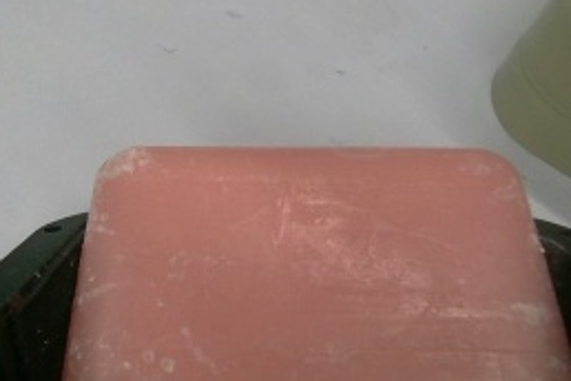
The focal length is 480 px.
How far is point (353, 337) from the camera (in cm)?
6.6
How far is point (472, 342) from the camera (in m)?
0.07
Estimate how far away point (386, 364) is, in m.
0.07
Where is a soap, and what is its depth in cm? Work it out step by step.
Pixel: (317, 326)
Opposite edges: (74, 309), (556, 309)
Size in pixels = 556 - 74 = 482 px
Physical size ≈ 7.1 cm
Distance from the camera = focal length * physical size / size in pixels = 480 * 7.1 / 482 = 7.1 cm
